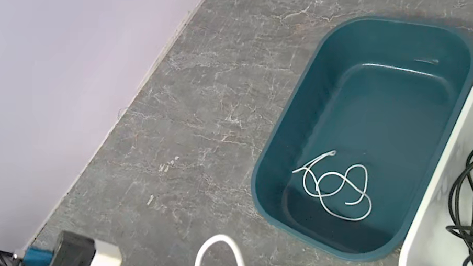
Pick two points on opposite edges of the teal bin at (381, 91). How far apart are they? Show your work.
Actual size ≈ 24.6 cm
Edge pixels: (310, 243), (412, 21)
Apparent size = √((412 − 310)² + (243 − 21)²) = 244 px
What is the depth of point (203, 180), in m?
0.487
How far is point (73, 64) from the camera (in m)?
0.585
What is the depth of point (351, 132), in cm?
41.8
